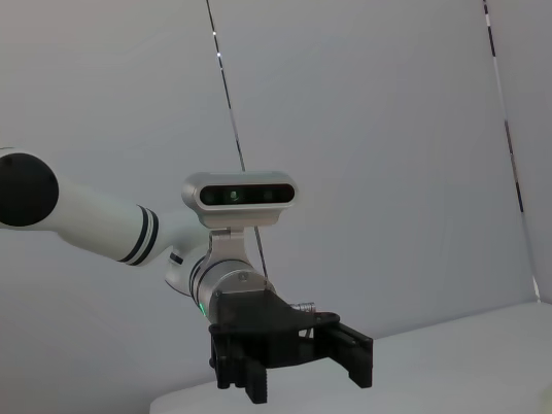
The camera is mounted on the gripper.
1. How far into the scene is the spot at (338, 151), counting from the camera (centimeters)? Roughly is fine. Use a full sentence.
Relative to the camera, the spot at (338, 151) sits at a depth of 93cm.
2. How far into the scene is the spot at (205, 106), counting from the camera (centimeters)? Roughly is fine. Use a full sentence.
Relative to the camera, the spot at (205, 106) sits at a depth of 90cm.
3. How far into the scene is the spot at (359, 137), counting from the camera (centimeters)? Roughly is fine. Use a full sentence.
Relative to the camera, the spot at (359, 137) sits at a depth of 93cm.
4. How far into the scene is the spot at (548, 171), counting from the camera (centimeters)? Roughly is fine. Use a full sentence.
Relative to the camera, the spot at (548, 171) sits at a depth of 88cm.
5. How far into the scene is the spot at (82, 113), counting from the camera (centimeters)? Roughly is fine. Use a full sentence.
Relative to the camera, the spot at (82, 113) sits at a depth of 87cm.
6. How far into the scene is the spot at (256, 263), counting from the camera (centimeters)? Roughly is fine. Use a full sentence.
Relative to the camera, the spot at (256, 263) sits at a depth of 93cm.
